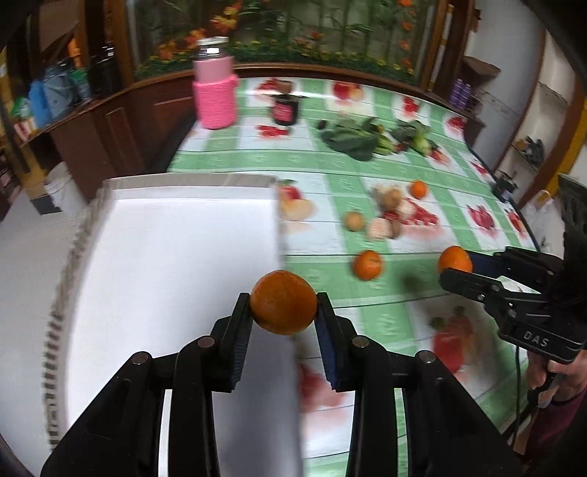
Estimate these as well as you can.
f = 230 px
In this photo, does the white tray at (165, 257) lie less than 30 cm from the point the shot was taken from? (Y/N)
Y

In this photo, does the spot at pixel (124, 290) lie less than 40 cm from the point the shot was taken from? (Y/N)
Y

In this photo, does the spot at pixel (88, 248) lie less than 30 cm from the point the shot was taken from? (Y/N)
Y

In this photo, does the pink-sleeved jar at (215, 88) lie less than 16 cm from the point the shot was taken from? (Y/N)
N

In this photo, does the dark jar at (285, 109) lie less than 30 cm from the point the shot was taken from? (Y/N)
N

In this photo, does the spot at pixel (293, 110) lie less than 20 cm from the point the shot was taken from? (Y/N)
N

